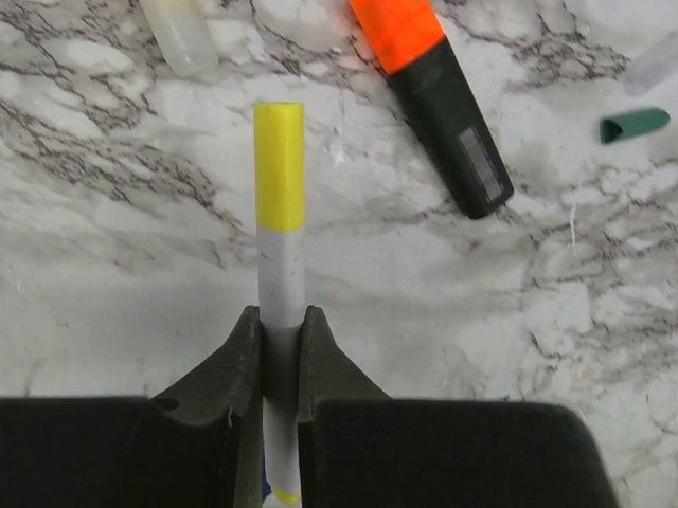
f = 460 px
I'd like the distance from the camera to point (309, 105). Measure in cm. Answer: 17.7
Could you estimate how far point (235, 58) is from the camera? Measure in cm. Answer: 16.5
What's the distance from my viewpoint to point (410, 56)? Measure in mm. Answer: 172
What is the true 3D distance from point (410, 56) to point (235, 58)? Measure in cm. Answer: 6.4
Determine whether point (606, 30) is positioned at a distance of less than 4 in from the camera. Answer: no
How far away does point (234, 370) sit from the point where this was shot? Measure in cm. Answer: 8.9
